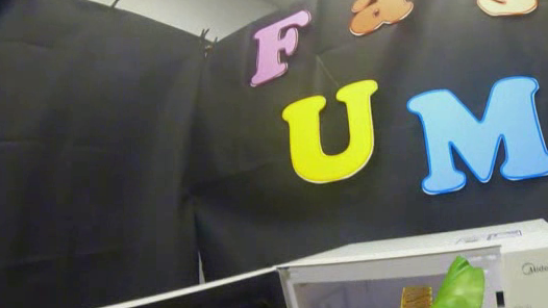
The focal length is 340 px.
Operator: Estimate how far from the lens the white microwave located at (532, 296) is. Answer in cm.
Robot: around 22.8 cm
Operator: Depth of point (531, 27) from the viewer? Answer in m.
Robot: around 0.657 m
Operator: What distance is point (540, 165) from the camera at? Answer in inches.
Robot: around 22.2 in
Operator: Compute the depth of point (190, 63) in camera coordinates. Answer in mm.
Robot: around 1440 mm
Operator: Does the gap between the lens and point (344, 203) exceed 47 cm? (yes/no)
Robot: yes
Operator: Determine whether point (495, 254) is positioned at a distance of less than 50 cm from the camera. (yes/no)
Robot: yes
